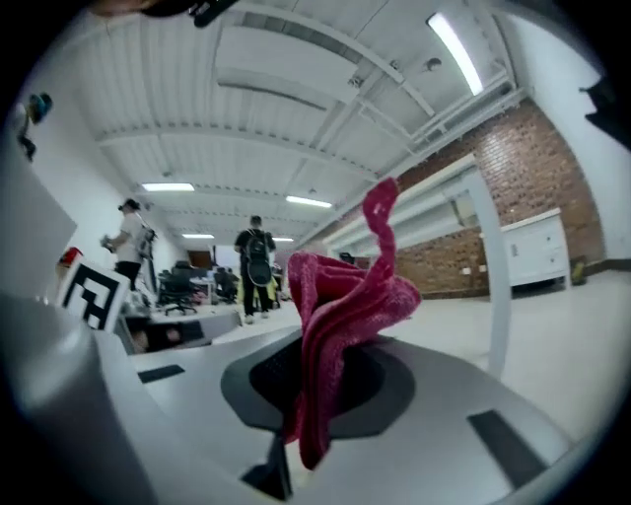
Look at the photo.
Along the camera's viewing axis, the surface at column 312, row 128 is 2.00 meters out.
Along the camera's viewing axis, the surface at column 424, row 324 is 1.10 meters out.
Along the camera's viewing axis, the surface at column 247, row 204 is 3.98 meters out.
